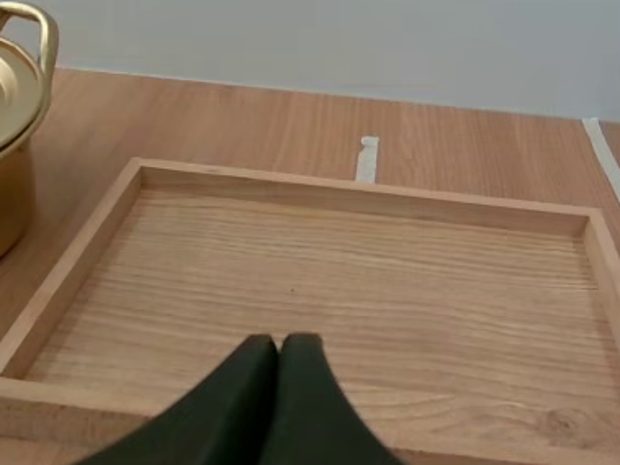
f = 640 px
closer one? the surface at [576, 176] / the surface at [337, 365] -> the surface at [337, 365]
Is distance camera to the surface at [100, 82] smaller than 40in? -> yes
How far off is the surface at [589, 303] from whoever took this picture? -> ~11.7in
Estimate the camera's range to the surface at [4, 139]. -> ~11.0in
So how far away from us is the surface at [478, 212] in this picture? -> ~13.2in
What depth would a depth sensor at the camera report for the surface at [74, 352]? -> ~10.6in
